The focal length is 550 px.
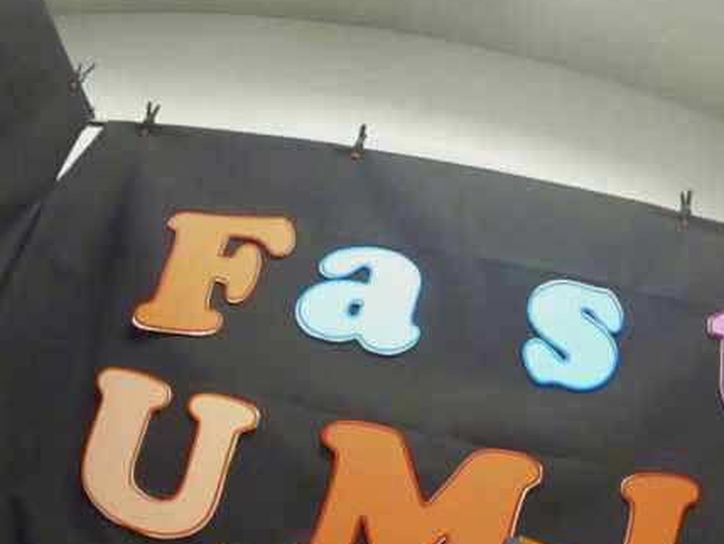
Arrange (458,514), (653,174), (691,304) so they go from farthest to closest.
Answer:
(653,174), (691,304), (458,514)

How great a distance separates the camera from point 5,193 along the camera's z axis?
1.100 metres

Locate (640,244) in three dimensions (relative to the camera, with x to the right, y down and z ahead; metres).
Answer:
(0.607, -0.077, 1.065)

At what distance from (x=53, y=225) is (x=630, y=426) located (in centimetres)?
135.9

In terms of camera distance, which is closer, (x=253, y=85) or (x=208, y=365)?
(x=208, y=365)

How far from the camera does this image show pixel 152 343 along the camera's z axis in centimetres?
99.9

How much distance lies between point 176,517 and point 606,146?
2186mm

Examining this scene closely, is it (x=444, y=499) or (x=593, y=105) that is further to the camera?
(x=593, y=105)

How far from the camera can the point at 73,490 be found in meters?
0.834

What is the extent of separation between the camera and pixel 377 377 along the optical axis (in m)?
0.917

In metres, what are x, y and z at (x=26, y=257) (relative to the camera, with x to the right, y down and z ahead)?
(-0.800, -0.051, 1.107)

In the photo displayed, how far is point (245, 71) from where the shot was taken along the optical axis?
94.72 inches

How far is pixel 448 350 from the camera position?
3.078 feet

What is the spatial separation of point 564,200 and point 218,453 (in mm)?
949

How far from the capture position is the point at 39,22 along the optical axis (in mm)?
1210

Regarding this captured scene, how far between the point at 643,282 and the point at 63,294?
124.2 cm

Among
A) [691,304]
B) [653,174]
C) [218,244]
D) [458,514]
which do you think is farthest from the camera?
[653,174]

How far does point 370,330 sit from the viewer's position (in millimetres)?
976

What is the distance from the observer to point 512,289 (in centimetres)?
101.0

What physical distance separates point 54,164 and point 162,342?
0.783m

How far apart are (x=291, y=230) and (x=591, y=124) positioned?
66.24 inches

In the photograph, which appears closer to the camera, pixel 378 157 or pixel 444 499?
pixel 444 499

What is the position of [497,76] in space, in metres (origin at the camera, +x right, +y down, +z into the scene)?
(0.630, -1.047, 2.329)
